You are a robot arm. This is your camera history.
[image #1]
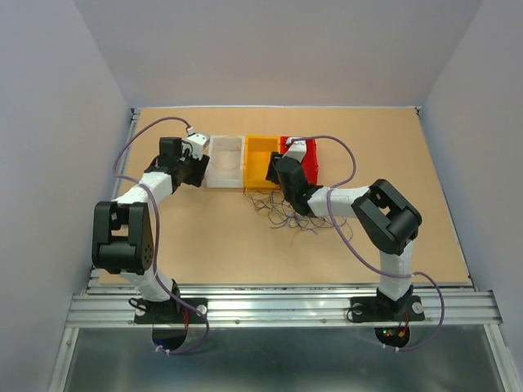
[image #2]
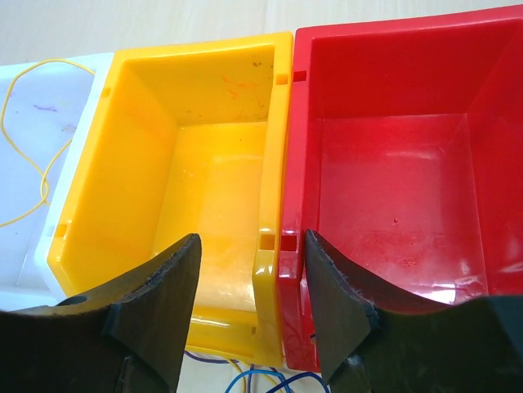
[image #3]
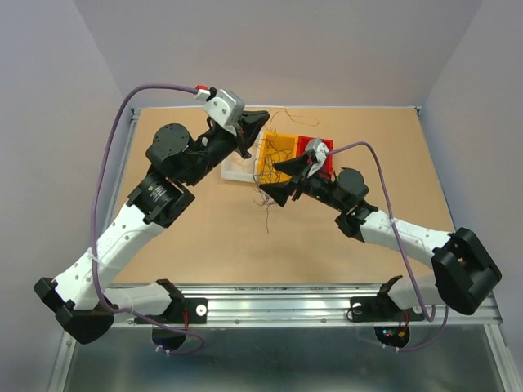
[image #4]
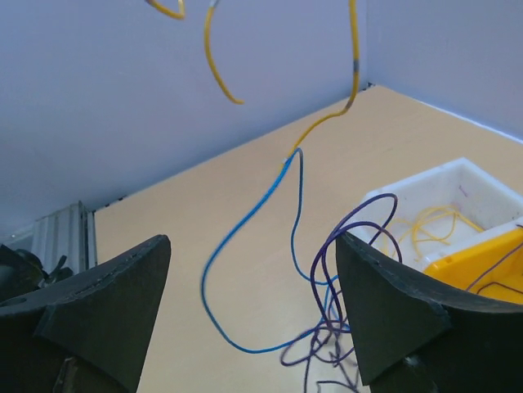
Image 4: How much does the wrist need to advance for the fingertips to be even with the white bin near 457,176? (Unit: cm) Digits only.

21.0

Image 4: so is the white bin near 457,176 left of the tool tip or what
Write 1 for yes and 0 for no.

0

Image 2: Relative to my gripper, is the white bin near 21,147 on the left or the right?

left

